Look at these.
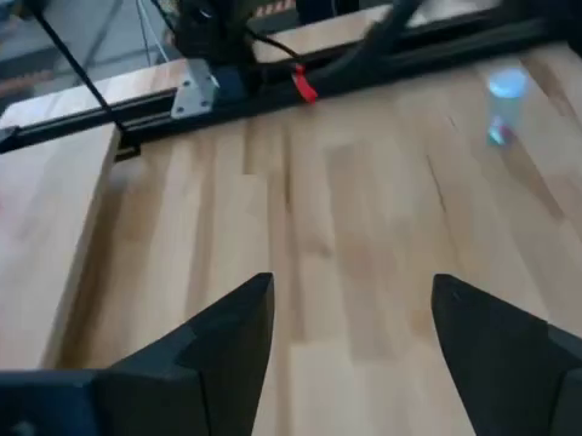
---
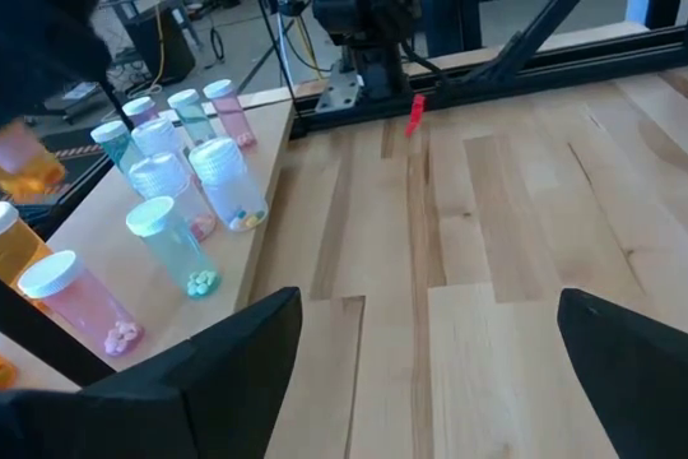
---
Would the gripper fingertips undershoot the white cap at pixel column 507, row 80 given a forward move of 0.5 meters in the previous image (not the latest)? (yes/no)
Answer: No
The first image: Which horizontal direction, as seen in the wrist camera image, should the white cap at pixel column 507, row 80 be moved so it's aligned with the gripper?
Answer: left
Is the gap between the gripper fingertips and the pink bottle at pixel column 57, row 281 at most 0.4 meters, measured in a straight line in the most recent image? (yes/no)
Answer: Yes
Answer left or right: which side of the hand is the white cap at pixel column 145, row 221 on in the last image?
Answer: left
